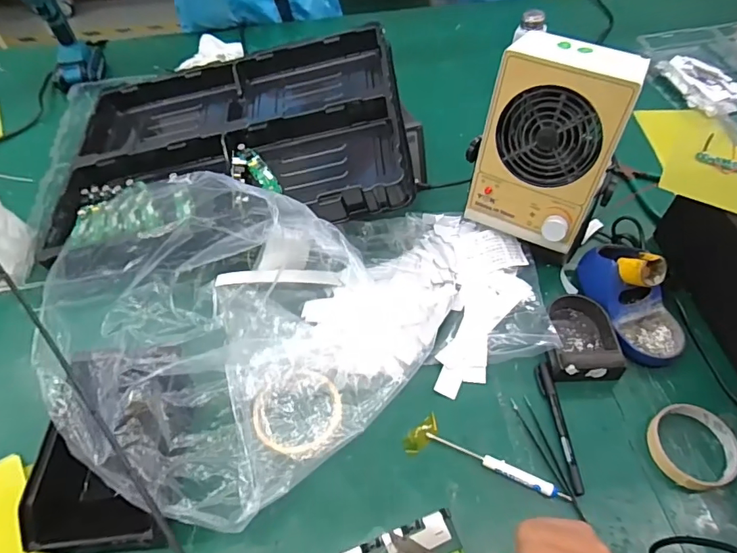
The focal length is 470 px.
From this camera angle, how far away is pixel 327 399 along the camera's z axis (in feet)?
1.549

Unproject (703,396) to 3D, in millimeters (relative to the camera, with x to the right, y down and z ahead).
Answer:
(370, 133, 497)

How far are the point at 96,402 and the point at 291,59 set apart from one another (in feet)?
1.818

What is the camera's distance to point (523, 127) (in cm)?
51.2

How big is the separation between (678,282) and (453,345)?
0.308 meters

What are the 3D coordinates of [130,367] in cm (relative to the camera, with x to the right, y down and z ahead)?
(-21.2, 8.2, 43.6)

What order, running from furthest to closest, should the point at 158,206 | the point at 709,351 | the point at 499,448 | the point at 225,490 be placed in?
the point at 158,206 → the point at 709,351 → the point at 499,448 → the point at 225,490

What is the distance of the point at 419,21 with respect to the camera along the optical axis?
102.2 cm

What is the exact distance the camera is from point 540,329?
537 millimetres

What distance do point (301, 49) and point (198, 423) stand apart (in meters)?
0.563

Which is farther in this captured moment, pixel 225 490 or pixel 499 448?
pixel 499 448

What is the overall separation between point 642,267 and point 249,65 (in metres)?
0.629

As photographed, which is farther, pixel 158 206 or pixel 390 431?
pixel 158 206

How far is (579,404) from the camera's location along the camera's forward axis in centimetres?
49.4

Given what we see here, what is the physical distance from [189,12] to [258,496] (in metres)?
0.970

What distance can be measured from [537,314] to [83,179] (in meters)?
0.638

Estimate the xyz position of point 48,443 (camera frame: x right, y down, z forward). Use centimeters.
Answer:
(-28.0, 14.7, 43.2)

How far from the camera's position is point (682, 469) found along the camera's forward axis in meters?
0.449

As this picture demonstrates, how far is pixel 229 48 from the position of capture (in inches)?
36.15

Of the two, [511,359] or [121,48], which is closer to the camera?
[511,359]

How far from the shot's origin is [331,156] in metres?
0.637

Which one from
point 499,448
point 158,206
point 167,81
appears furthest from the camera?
point 167,81

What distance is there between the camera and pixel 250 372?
456mm
